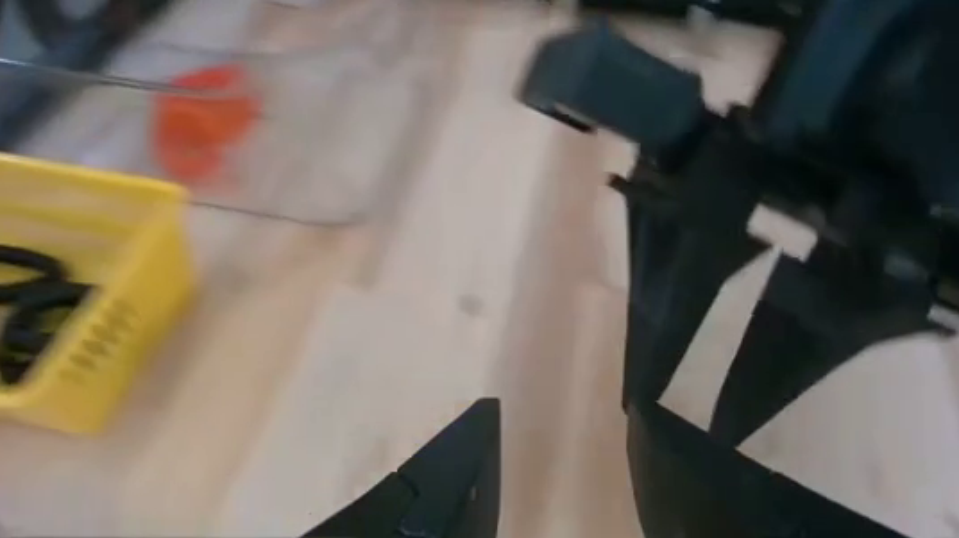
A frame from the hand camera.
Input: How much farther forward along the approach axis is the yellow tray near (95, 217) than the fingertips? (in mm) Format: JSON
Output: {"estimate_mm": 180}
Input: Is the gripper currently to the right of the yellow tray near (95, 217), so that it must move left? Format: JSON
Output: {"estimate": true}
